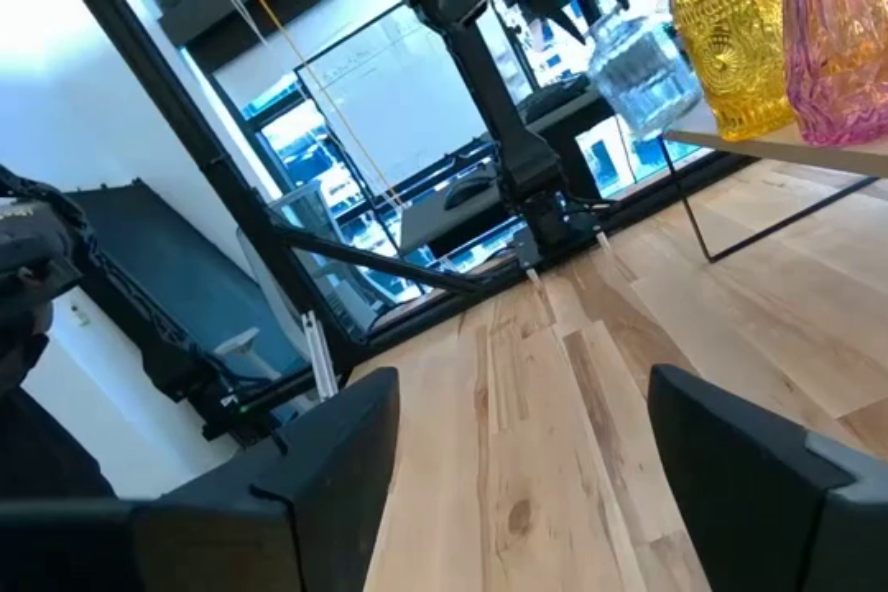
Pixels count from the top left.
Q1. On which side, left or right, of the fingers is the amber-yellow vase at [730, 30]?
A1. right

Q2. Relative to the claw's center line in the wrist camera, how far up or down is the amber-yellow vase at [730, 30] (centimetres)? Digits only. Count down as positive.
A2. -9.3

Q3. Is the gripper going to be short of the amber-yellow vase at [730, 30] even after moving 40 centimeters in the direction it points?
A3. No

Q4. Along the approach direction, how far is the pink vase at [865, 91] past the fingertips (centimetres)? Digits only.
A4. 14.9

Q5. Q: in the end effector's frame, how should the end effector translate to align with the pink vase at [865, 91] (centimetres)? Digits only. Count right and down as positive.
A5. (+15.7, -5.9)

